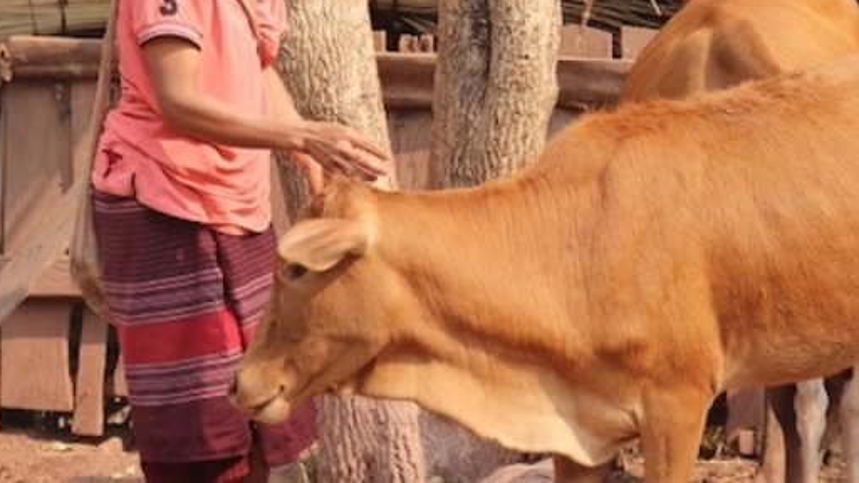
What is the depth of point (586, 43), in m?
8.633
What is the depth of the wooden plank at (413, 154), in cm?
851.6
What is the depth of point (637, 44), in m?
8.766
